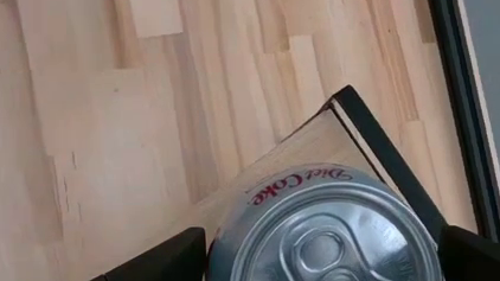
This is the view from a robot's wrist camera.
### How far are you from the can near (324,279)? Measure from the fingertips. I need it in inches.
~0.8 in.

